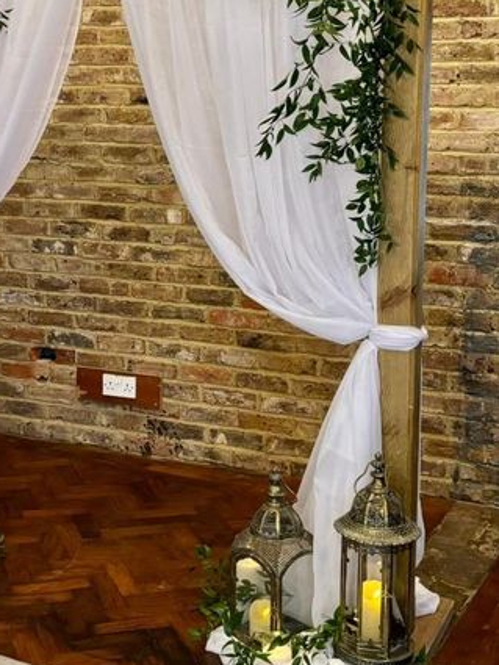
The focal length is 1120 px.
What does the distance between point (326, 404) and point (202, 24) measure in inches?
69.8

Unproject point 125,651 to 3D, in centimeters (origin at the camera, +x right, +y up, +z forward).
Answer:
(-32, -81, 299)

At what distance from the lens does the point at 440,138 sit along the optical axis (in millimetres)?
3888

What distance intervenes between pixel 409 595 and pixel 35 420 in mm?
2225

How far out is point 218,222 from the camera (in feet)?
9.83

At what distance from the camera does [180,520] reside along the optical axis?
3.87 metres

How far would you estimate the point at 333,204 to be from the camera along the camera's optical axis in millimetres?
2828

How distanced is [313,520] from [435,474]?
124cm

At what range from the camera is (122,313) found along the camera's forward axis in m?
4.46

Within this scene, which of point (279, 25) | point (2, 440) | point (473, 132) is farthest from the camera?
point (2, 440)

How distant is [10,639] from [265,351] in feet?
5.28

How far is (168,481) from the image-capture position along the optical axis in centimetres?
427

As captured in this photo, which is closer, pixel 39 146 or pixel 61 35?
pixel 61 35

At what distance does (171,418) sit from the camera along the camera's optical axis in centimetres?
447

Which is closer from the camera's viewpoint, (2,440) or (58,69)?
(58,69)

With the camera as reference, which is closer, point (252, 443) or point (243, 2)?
point (243, 2)

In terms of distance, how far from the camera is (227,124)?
9.40 feet

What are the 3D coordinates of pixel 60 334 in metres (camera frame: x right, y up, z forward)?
(-0.78, -0.01, 4.58)

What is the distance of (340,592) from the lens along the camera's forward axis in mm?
2929

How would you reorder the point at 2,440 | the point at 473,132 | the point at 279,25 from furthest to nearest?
the point at 2,440 > the point at 473,132 > the point at 279,25

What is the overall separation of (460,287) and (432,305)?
117mm

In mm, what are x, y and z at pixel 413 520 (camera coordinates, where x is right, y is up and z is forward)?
(395, -450, 2881)

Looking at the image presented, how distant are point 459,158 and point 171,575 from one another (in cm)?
168
